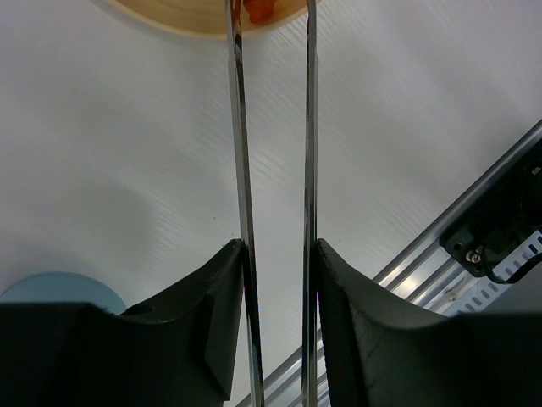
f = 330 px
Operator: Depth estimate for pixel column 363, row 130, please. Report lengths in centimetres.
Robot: Roughly 26 cm from the viewpoint.
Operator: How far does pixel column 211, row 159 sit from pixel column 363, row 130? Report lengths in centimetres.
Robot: Around 12 cm, point to point.
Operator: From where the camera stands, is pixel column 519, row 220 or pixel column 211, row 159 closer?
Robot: Pixel column 211, row 159 is the nearer one.
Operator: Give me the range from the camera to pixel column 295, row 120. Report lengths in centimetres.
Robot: It's about 25 cm away.
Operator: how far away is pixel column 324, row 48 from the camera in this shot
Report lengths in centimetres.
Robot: The depth is 23 cm.
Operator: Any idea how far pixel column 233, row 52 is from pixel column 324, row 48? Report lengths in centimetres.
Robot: Roughly 6 cm in a straight line.
